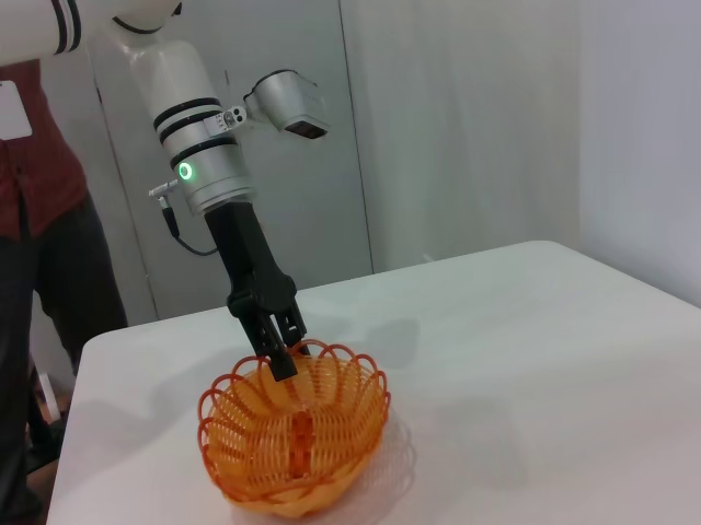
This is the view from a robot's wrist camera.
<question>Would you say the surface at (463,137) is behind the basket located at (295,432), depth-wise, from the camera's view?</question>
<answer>Yes</answer>
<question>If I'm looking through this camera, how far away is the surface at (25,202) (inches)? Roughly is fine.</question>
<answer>46 inches</answer>
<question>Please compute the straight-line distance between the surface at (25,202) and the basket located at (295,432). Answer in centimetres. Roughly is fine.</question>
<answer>88 centimetres</answer>
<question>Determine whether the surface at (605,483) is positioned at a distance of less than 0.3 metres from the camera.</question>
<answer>No</answer>
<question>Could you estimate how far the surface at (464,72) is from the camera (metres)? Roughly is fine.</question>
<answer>1.18 metres</answer>
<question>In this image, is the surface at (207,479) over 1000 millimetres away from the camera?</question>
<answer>No</answer>
